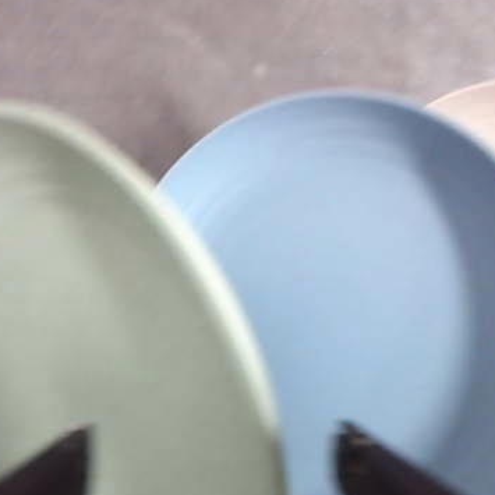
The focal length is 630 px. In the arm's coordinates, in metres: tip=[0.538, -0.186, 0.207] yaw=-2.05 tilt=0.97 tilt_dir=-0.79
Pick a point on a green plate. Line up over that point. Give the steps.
Green plate: pixel (31, 300)
Going straight down, the gripper lands at: (151, 492)
Offset right in the picture ≈ -0.036 m
Offset up in the picture ≈ 0.059 m
Picture right, in the arm's axes = (cos(yaw), sin(yaw)) = (cos(-2.05), sin(-2.05)) = (-0.461, -0.887)
Picture up, in the arm's axes = (-sin(yaw), cos(yaw)) = (0.887, -0.461)
Move = offset right × picture right + offset up × picture up = -0.036 × (-0.461, -0.887) + 0.059 × (0.887, -0.461) = (0.069, 0.005) m
Goal = tip + move = (0.538, -0.186) + (0.069, 0.005) = (0.607, -0.181) m
Distance to move = √(0.069² + 0.005²) = 0.069 m
Already lined up (within 0.02 m)? 0.069 ≥ 0.02, so no
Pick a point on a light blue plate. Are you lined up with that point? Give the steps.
Light blue plate: pixel (388, 258)
Going straight down, the gripper lands at: (151, 492)
Offset right in the picture ≈ 0.101 m
Offset up in the picture ≈ 0.110 m
Picture right, in the arm's axes = (cos(yaw), sin(yaw)) = (cos(-2.05), sin(-2.05)) = (-0.461, -0.887)
Picture up, in the arm's axes = (-sin(yaw), cos(yaw)) = (0.887, -0.461)
Move = offset right × picture right + offset up × picture up = 0.101 × (-0.461, -0.887) + 0.110 × (0.887, -0.461) = (0.051, -0.140) m
Goal = tip + move = (0.538, -0.186) + (0.051, -0.140) = (0.589, -0.326) m
Distance to move = √(0.051² + (-0.140)²) = 0.149 m
Lined up (within 0.02 m)? 0.149 ≥ 0.02, so no
